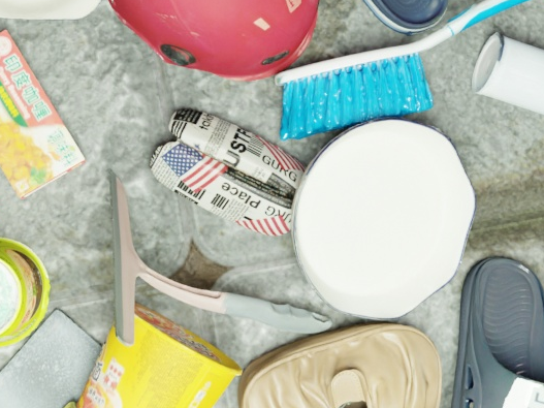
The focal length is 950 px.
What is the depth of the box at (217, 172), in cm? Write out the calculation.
Endpoints: (153, 152), (291, 221)
Real size ≈ 15.9 cm
Apparent size = √((291 - 153)² + (221 - 152)²) = 154 px
Distance from the camera = focal length × real size / apparent size = 950 × 15.9 / 154 = 98.1 cm
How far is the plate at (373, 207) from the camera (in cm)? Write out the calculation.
Endpoints: (383, 118), (383, 319)
Real size ≈ 20.3 cm
Apparent size = 319 - 118 = 201 px
Distance from the camera = focal length × real size / apparent size = 950 × 20.3 / 201 = 95.9 cm
